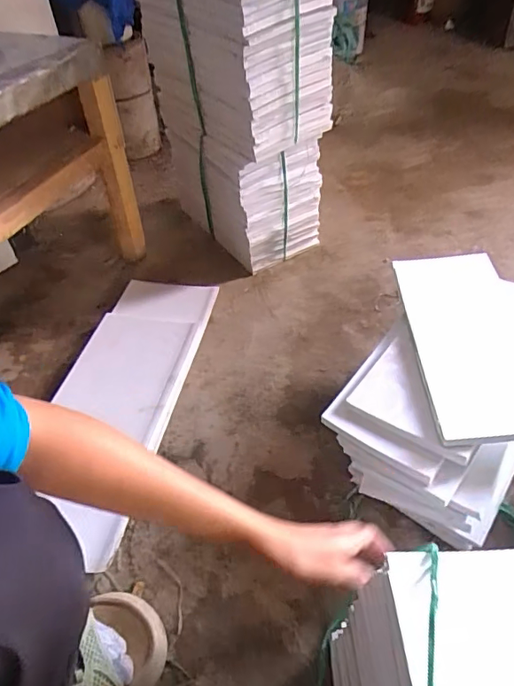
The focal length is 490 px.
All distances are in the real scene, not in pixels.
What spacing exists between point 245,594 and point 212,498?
21.2cm

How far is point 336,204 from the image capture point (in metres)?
1.036

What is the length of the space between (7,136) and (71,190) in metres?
0.517

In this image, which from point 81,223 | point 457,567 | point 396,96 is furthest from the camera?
point 396,96

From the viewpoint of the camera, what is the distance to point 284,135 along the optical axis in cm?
73.3

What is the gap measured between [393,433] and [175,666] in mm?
319

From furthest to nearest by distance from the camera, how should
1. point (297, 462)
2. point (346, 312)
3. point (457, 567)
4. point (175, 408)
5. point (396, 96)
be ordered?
point (396, 96)
point (346, 312)
point (175, 408)
point (297, 462)
point (457, 567)

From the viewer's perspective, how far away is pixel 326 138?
122.3 cm

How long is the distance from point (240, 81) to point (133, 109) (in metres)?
0.631

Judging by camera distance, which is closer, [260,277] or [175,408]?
[175,408]

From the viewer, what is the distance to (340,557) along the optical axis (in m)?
0.419

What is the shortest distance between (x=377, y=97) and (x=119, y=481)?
1.360 meters

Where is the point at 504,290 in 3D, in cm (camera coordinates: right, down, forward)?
(32.6, -7.0, 64.9)

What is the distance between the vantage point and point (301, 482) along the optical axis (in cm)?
62.3

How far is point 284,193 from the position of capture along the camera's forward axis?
809 millimetres

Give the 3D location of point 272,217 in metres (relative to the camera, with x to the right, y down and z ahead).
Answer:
(0.026, -0.214, 0.827)

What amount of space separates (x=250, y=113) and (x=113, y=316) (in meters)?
0.387

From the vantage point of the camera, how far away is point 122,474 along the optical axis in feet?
1.196

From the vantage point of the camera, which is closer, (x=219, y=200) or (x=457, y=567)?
(x=457, y=567)

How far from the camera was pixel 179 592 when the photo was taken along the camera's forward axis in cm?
54.9

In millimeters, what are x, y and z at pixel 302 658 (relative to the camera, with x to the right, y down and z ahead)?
(44, 305, 495)

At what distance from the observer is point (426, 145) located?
1.215 metres

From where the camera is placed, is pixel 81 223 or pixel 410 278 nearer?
pixel 410 278
